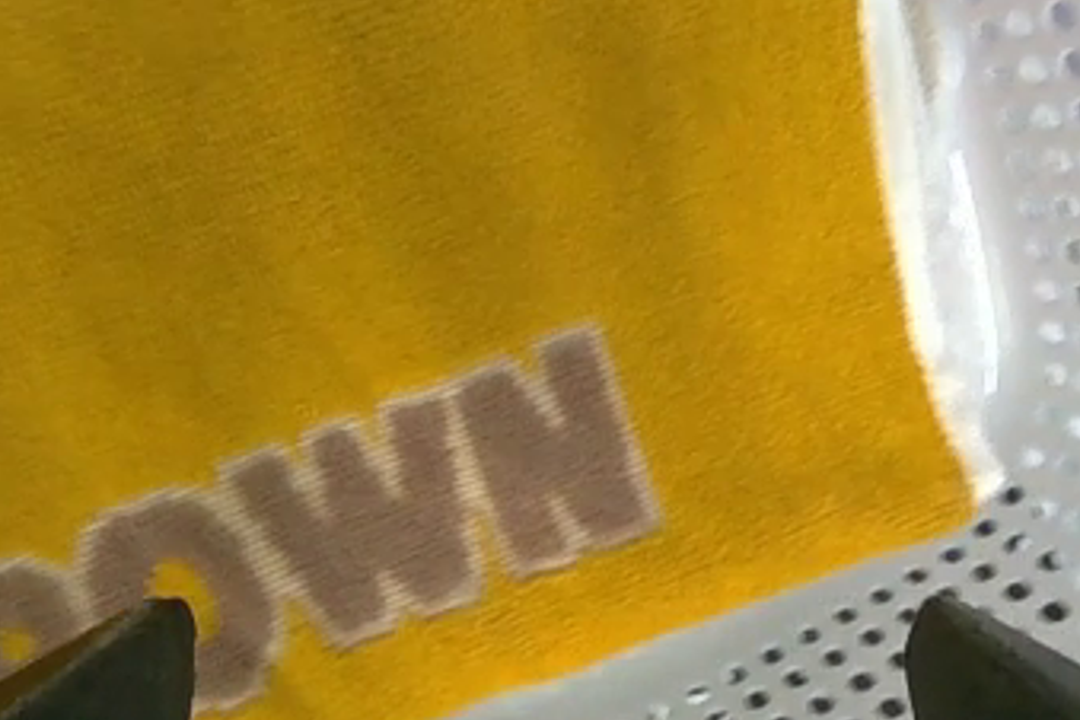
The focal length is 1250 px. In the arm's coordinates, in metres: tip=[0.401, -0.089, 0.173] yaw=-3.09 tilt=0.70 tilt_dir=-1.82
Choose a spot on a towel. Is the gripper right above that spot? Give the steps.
Towel: at (364, 262)
Where the gripper would land: (469, 521)
Offset right in the picture ≈ -0.016 m
Offset up in the picture ≈ 0.042 m
Picture right, in the arm's axes = (cos(yaw), sin(yaw)) = (cos(-3.09), sin(-3.09)) = (-0.999, -0.052)
Picture up, in the arm's axes = (-sin(yaw), cos(yaw)) = (0.052, -0.999)
Move = offset right × picture right + offset up × picture up = -0.016 × (-0.999, -0.052) + 0.042 × (0.052, -0.999) = (0.018, -0.041) m
Target = tip + move = (0.401, -0.089) + (0.018, -0.041) = (0.419, -0.130) m
Distance to move = √(0.018² + (-0.041)²) = 0.045 m
Lined up (within 0.02 m)? 0.045 ≥ 0.02, so no
